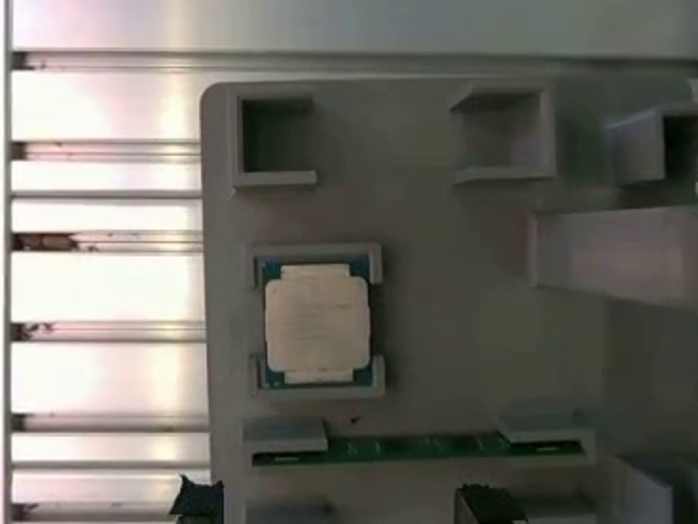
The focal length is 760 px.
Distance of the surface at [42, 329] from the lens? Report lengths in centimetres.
Around 32.4cm.
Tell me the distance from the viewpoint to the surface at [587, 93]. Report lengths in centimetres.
I'd estimate 33.4cm.
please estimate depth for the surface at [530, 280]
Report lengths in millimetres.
Maybe 336mm.
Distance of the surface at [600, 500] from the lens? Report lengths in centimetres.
Maybe 34.3cm.
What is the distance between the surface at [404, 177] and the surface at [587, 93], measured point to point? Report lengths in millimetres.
Around 89mm, point to point.
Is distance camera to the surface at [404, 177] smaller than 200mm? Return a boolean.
False
